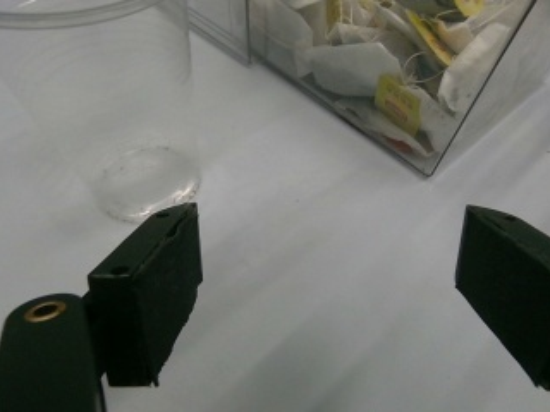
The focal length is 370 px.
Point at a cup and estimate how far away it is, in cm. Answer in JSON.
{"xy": [88, 57], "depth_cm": 9.4}
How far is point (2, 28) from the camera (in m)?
0.084
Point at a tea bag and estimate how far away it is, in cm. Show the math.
Position in the image: (349, 66)
Edges: (353, 45), (353, 95)
Size in pixels = 95 − 45 = 50 px
Actual size ≈ 2.5 cm
Distance from the camera = focal length × actual size ÷ size in pixels = 370 × 2.5 ÷ 50 = 18.5 cm
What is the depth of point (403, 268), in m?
0.158
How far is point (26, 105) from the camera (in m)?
0.112
